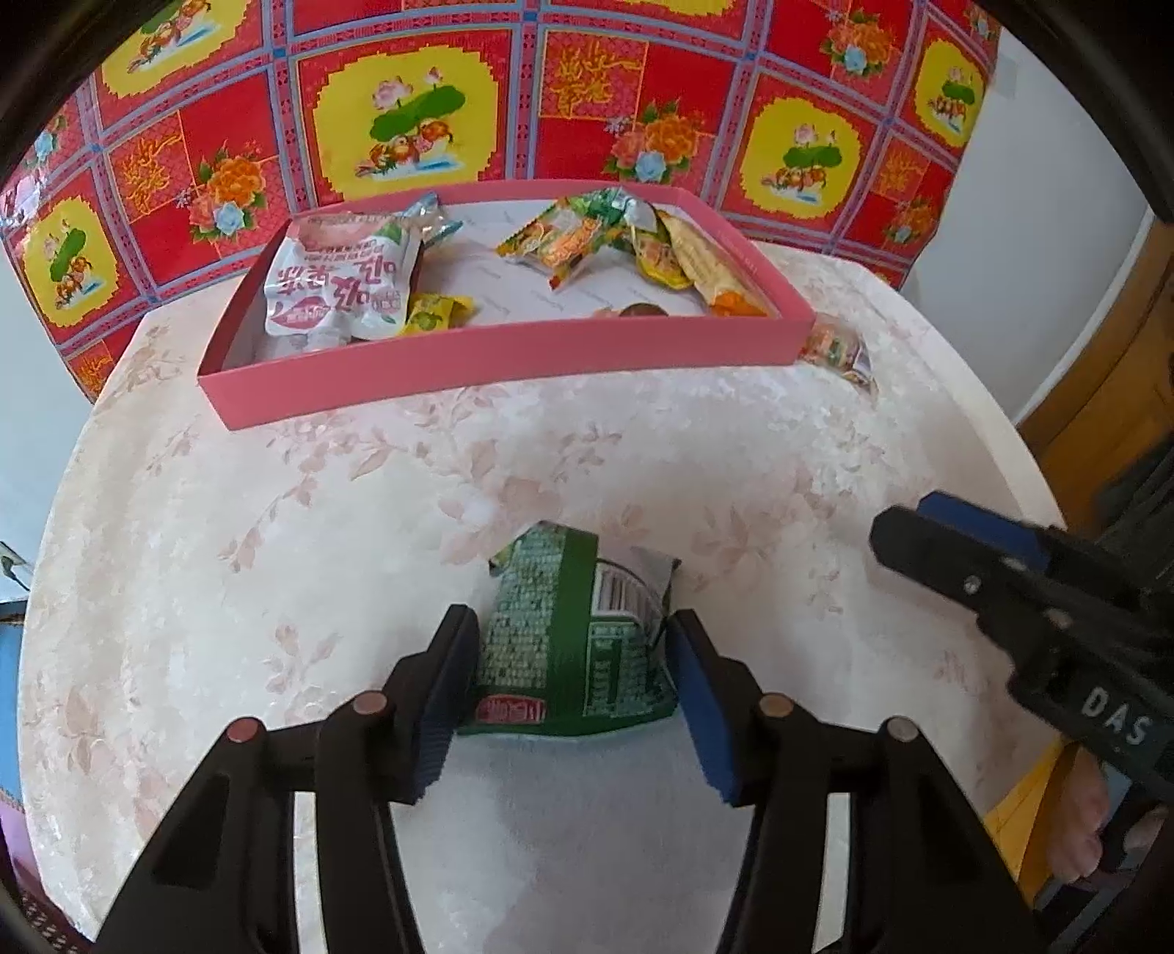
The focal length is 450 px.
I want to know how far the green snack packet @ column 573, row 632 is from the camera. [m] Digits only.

0.100

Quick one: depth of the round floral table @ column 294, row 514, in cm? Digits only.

13.8

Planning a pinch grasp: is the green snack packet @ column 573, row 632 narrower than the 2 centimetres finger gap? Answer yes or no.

No.

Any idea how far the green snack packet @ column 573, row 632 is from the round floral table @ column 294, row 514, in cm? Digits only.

10.8

